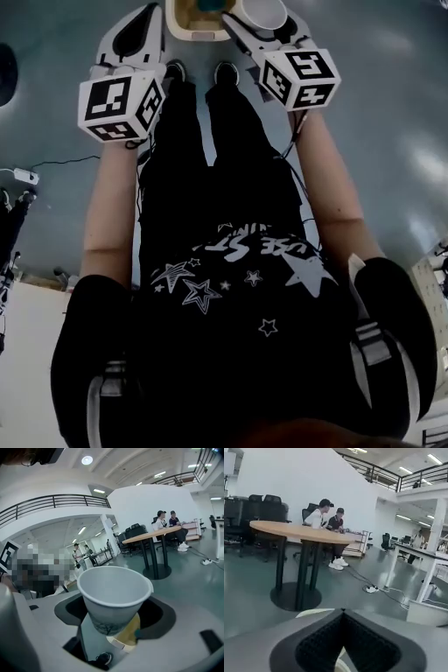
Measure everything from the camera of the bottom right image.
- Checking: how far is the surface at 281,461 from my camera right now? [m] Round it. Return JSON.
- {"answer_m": 2.55}
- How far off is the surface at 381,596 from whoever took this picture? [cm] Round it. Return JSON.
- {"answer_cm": 173}
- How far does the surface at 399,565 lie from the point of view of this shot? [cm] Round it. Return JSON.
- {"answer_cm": 372}
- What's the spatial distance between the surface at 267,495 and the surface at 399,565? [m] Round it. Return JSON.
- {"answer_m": 3.87}
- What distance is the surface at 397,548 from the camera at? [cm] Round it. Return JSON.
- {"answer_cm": 183}
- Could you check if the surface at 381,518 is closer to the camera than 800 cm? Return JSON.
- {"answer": true}
